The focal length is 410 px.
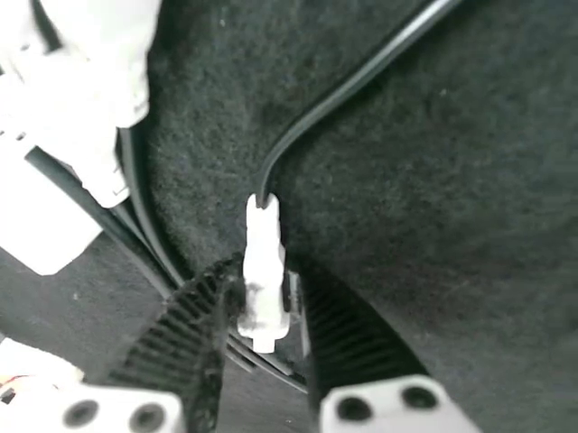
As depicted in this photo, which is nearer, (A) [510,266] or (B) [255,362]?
(A) [510,266]

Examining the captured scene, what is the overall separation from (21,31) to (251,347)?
0.12 m

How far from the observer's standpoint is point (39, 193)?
112 mm

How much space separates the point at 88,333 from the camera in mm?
198

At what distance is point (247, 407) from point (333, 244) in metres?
0.14

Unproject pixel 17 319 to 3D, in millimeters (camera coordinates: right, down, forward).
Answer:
(-137, 56, 212)

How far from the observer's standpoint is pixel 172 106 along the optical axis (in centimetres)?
9.5

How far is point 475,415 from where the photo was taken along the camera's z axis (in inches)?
6.01

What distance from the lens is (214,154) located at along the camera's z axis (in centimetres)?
10.1

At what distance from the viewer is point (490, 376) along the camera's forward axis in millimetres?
134

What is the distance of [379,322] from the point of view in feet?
0.31

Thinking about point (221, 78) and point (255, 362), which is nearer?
point (221, 78)

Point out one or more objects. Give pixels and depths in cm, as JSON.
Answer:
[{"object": "white plug", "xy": [263, 262], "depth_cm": 11.0}]

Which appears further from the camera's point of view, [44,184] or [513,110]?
[44,184]

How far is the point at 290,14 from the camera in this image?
75mm

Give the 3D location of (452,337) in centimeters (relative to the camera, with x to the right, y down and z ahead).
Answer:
(5.1, 3.9, 12.5)

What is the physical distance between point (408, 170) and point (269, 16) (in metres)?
0.04

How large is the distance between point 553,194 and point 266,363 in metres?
0.12
